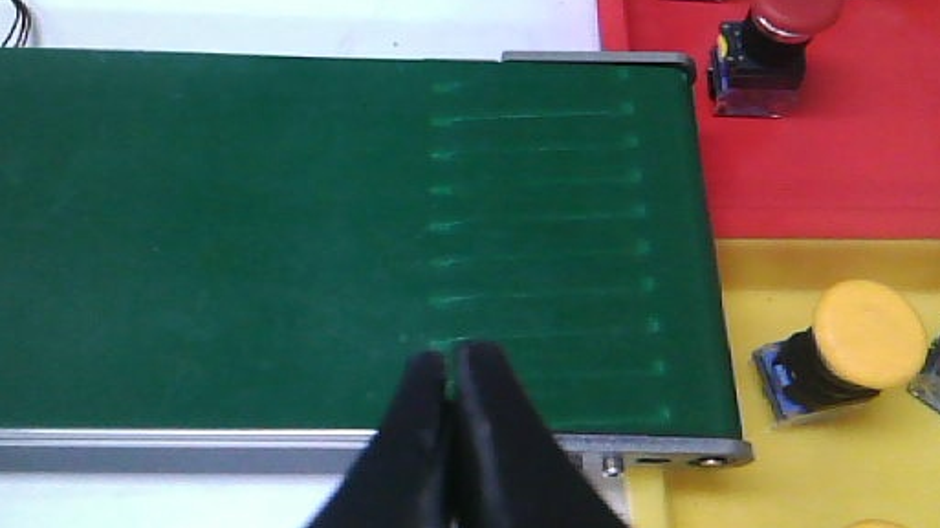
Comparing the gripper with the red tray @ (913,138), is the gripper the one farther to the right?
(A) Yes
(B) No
(B) No
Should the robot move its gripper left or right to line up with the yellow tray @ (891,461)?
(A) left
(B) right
(B) right
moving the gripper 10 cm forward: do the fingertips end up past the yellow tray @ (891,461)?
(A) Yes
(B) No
(B) No
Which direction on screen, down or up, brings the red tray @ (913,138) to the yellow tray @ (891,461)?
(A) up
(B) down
(B) down
